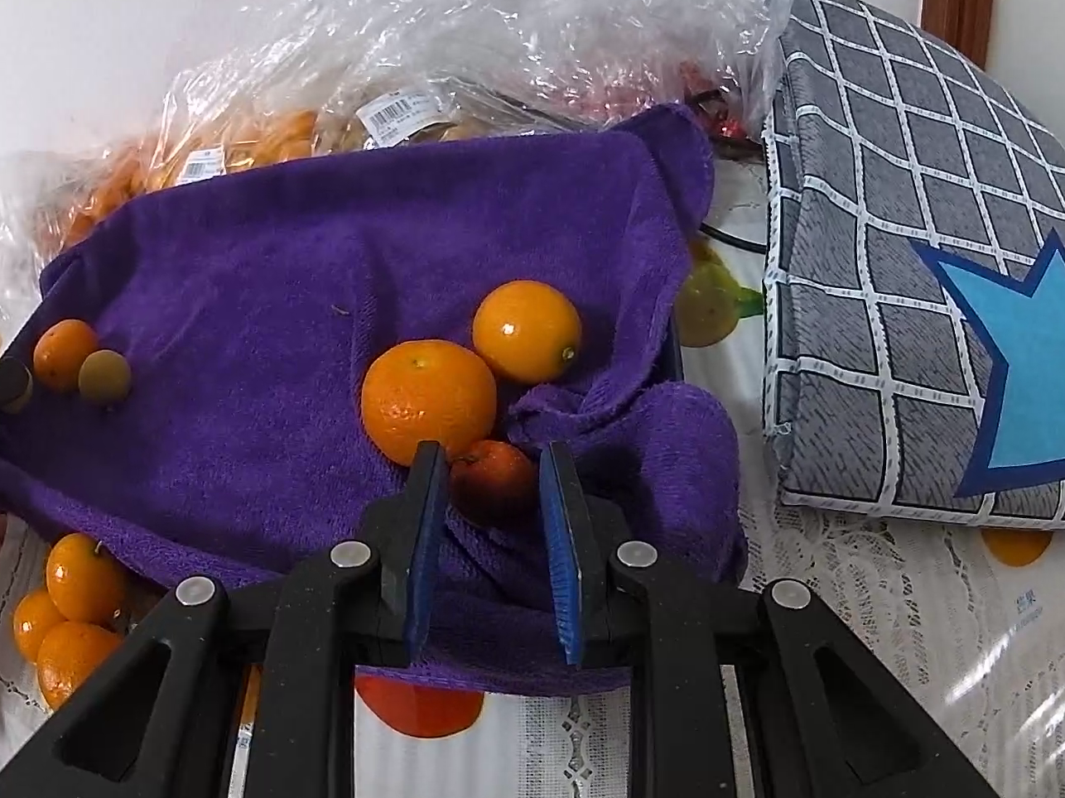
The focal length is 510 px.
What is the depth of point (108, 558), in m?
0.115
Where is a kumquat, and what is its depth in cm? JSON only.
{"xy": [527, 332], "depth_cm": 15.3}
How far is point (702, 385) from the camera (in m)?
0.165
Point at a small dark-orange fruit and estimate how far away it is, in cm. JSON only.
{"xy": [496, 477], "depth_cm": 12.8}
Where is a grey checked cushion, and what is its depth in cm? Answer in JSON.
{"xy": [898, 220], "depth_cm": 16.4}
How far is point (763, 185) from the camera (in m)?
0.235
